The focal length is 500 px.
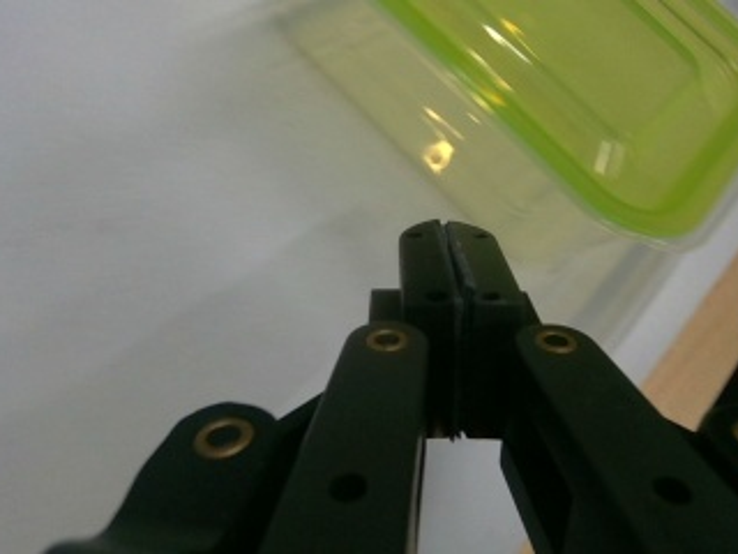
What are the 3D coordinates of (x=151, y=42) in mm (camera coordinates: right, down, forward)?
(-66, -72, 158)

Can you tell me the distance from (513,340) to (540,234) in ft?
0.332

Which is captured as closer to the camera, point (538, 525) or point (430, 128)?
point (538, 525)

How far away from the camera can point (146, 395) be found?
0.119 metres

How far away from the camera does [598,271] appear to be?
0.552ft

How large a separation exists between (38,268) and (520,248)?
13.4 cm

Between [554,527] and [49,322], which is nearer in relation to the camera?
[554,527]

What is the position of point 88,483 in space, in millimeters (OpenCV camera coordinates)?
(-59, 43, 109)

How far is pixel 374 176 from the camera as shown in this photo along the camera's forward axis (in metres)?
0.160

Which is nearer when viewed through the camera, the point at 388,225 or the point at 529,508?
the point at 529,508

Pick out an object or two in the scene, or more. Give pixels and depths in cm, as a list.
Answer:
- box (612, 93): 21.0 cm

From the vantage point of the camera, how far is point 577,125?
0.197m

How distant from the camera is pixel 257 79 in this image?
16.2 cm

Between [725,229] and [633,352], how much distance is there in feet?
0.273

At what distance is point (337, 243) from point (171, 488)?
9.8 centimetres

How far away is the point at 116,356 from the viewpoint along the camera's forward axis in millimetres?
120

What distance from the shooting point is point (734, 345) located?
0.175 m

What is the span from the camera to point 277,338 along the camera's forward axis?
131 mm
